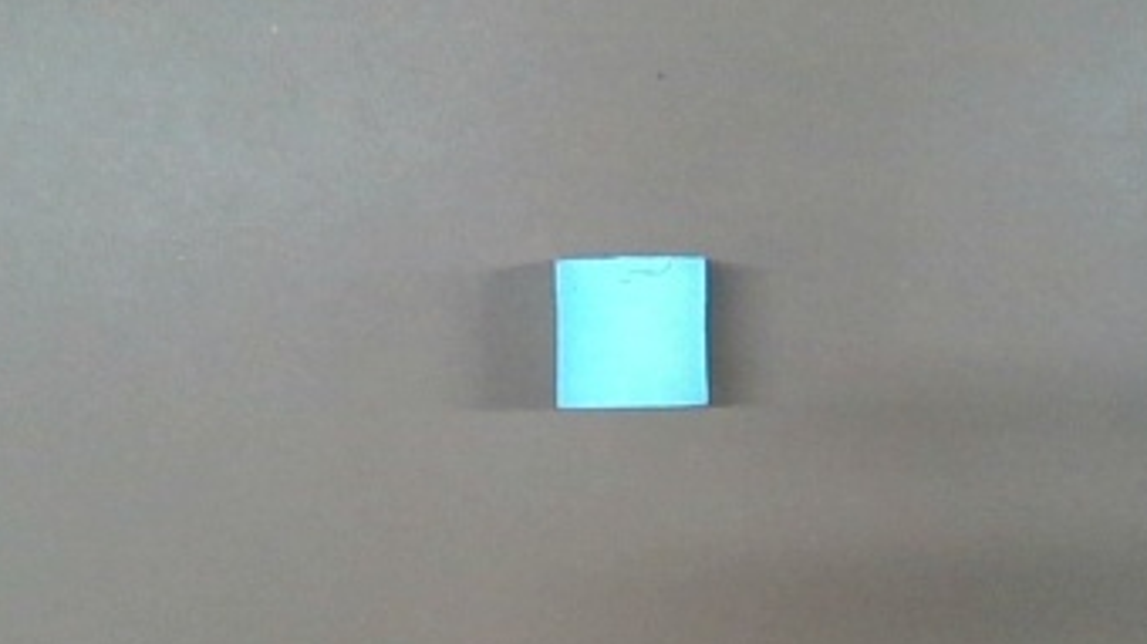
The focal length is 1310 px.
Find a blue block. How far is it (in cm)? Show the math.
Position in the image: (629, 311)
Edge pixels: (632, 257), (632, 406)
Size in the image = 406 − 257 = 149 px
Actual size ≈ 6.0 cm
Depth = focal length × actual size / size in the image = 1310 × 6.0 / 149 = 52.8 cm
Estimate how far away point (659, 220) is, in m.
0.58
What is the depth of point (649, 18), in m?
0.57
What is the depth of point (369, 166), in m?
0.57
